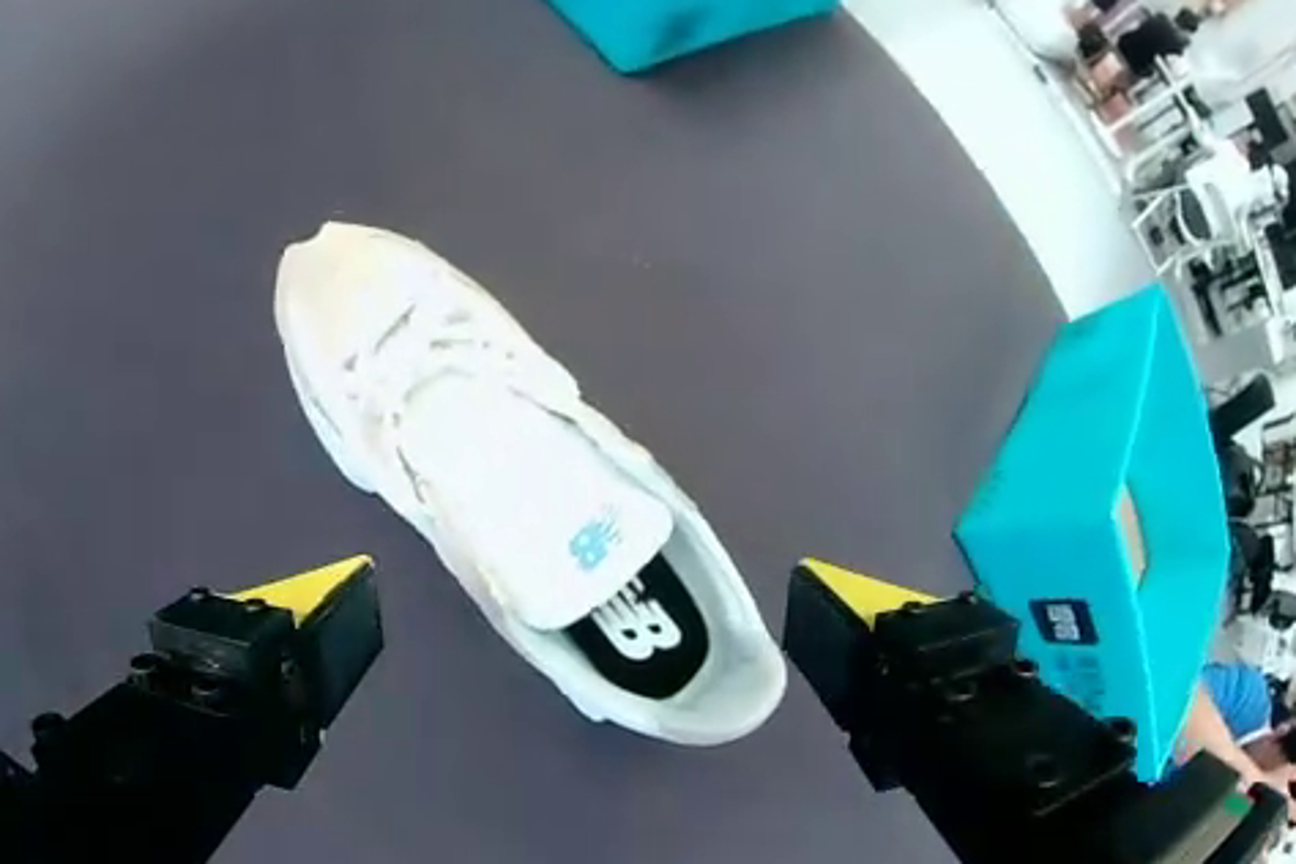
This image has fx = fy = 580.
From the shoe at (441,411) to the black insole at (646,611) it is 0.117 m.
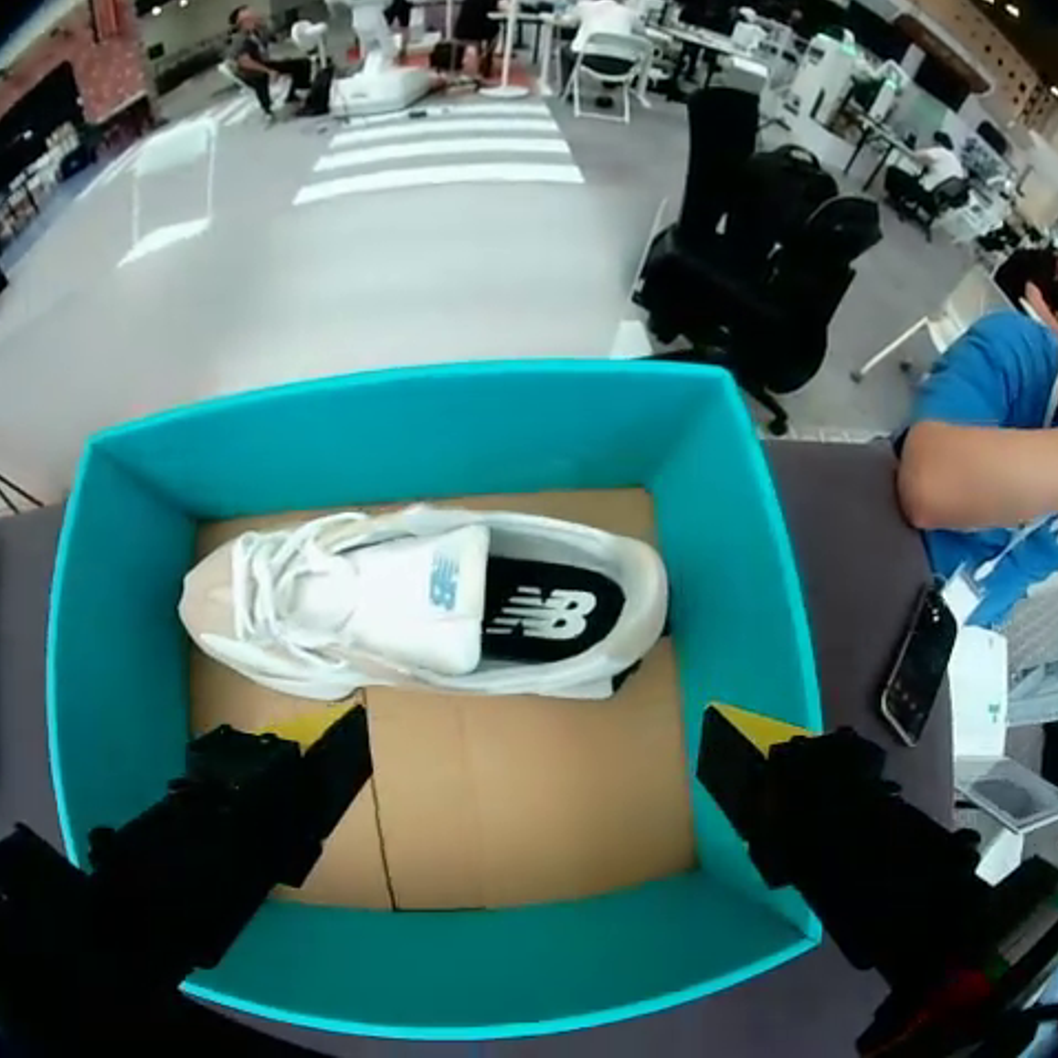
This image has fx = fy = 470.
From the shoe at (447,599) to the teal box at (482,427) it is 0.102 m.
